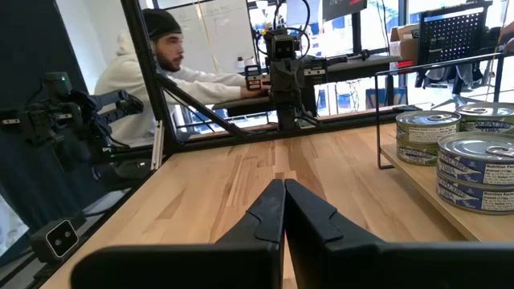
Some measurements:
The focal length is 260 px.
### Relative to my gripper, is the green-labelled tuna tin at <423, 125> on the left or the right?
right

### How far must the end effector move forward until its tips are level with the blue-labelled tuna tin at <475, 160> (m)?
0.147 meters

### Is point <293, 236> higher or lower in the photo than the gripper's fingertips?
lower

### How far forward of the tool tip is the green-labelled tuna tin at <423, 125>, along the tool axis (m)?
0.268 meters

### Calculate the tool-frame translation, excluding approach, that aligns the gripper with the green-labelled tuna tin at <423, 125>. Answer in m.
right: 0.222 meters, down: 0.050 meters

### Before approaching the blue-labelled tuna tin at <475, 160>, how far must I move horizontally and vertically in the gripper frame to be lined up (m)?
right: 0.207 meters, down: 0.052 meters

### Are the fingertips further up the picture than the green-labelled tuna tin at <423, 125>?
no

